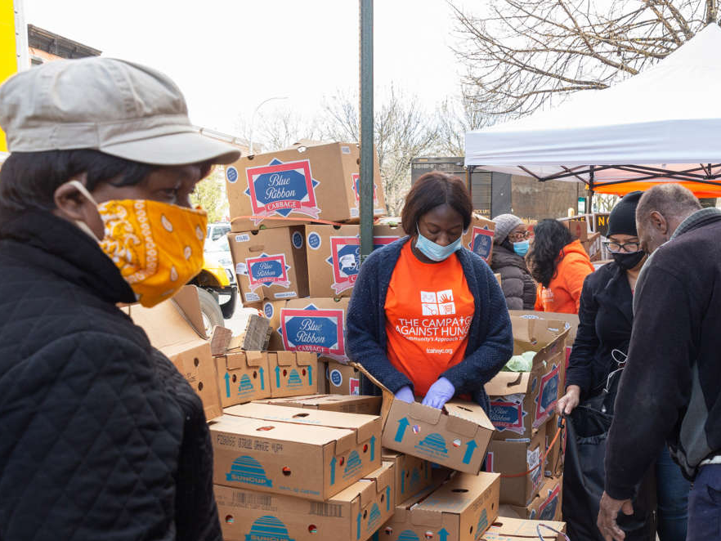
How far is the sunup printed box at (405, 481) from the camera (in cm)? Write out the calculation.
Edges: (397, 453), (397, 505)
True span ≈ 20.9 cm
Apparent span = 505 - 453 = 52 px
Focal length ≈ 750 px
Distance = focal length × true span / apparent span = 750 × 20.9 / 52 = 301.4 cm
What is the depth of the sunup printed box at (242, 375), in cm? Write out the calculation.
Edges: (240, 350), (240, 403)
True span ≈ 22.9 cm
Apparent span = 403 - 350 = 53 px
Distance = focal length × true span / apparent span = 750 × 22.9 / 53 = 324.1 cm
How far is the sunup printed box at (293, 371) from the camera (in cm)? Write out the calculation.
Edges: (269, 373), (319, 373)
True span ≈ 23.8 cm
Apparent span = 319 - 269 = 50 px
Distance = focal length × true span / apparent span = 750 × 23.8 / 50 = 357.0 cm
